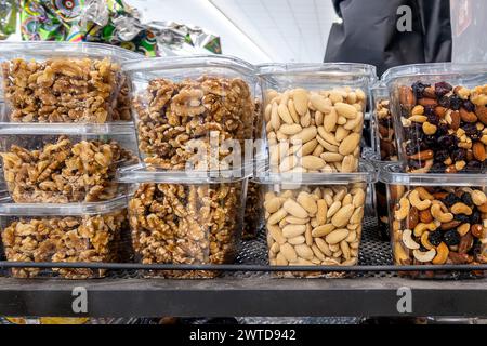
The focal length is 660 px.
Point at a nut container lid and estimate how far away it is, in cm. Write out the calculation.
Location: (181, 175)
Edge pixels: (117, 174), (250, 175)
Size in the image = √((250 - 117)² + (175 - 174)²) = 133 px
True size ≈ 13.0 cm
Distance = focal length · true size / size in the image = 660 · 13.0 / 133 = 64.5 cm
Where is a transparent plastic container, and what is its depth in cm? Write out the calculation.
Location: (194, 110)
Edge pixels: (133, 96), (252, 125)
Size in the image = √((252 - 133)² + (125 - 96)²) = 122 px
True size ≈ 11.9 cm
Distance = focal length · true size / size in the image = 660 · 11.9 / 122 = 64.4 cm
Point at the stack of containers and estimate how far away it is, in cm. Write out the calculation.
Location: (191, 160)
Edge pixels: (182, 277), (197, 56)
Size in the image = √((197 - 182)² + (277 - 56)²) = 222 px
True size ≈ 21.6 cm
Distance = focal length · true size / size in the image = 660 · 21.6 / 222 = 64.2 cm
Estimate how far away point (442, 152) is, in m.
0.620
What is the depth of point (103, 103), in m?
0.657
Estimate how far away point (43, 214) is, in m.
0.652
